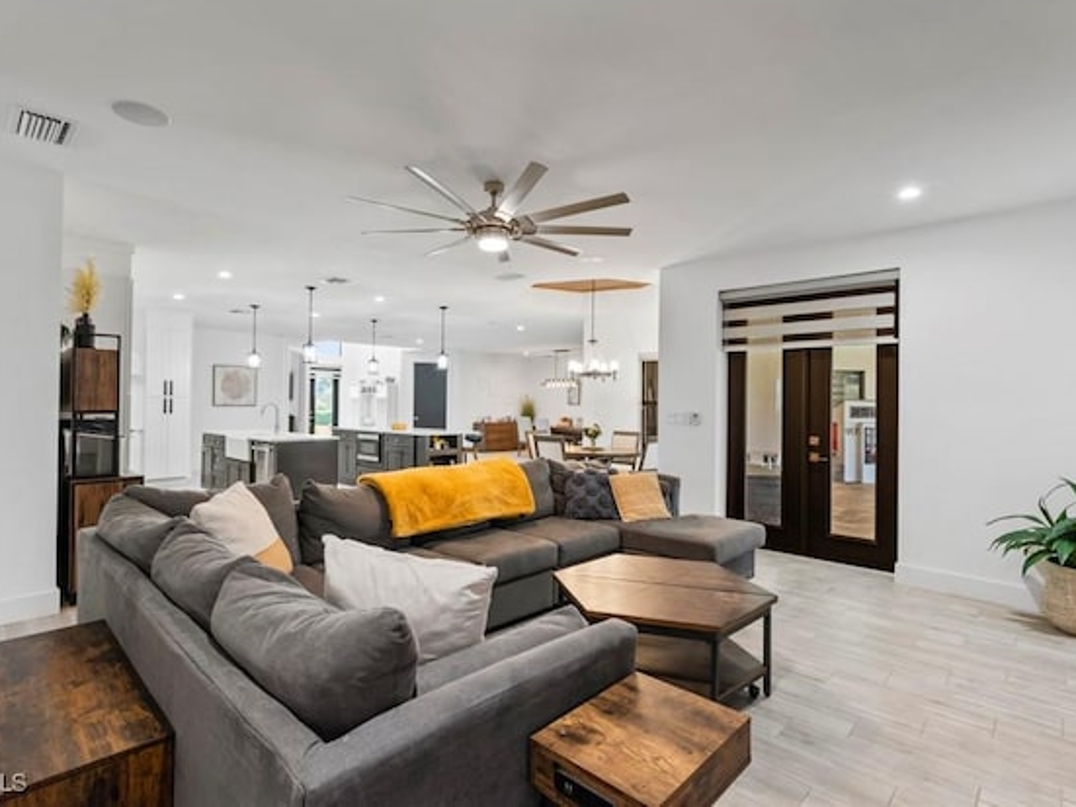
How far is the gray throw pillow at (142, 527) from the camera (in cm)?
222.3
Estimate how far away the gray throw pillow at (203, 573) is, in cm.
176.5
